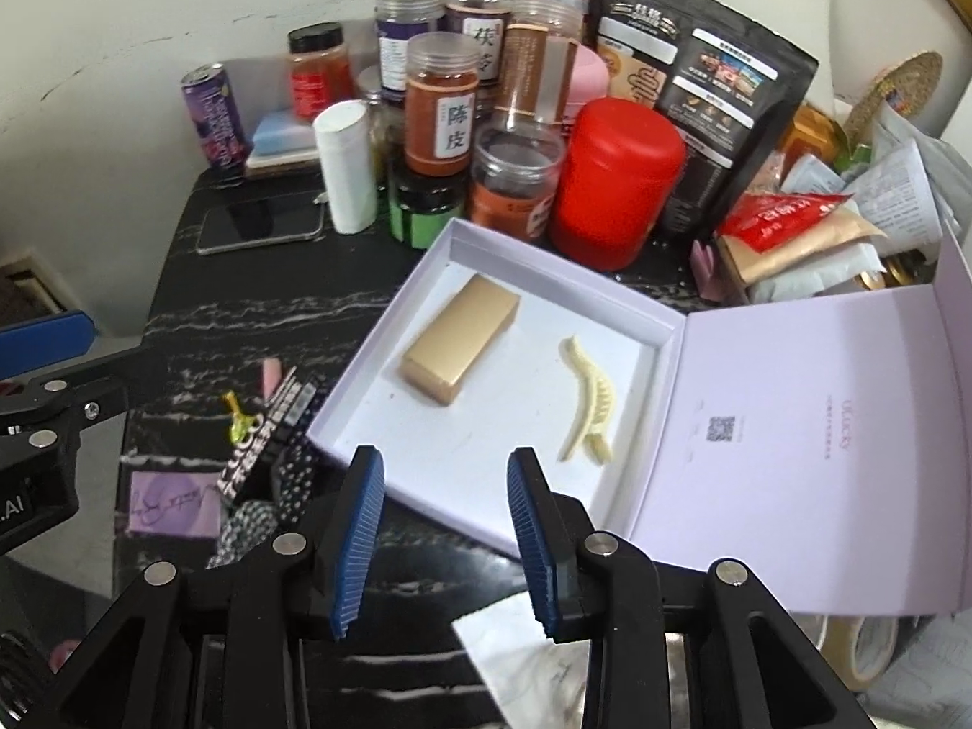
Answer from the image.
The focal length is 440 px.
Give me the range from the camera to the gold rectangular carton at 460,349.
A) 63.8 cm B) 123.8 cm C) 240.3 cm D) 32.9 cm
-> D
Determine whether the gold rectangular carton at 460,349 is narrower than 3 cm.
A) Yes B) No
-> B
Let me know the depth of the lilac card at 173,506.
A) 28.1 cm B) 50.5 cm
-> A
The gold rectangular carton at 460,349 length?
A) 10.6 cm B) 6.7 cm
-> A
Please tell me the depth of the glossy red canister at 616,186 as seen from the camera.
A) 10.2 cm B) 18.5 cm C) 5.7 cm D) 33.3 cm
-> D
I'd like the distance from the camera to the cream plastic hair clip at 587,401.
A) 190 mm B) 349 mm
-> B
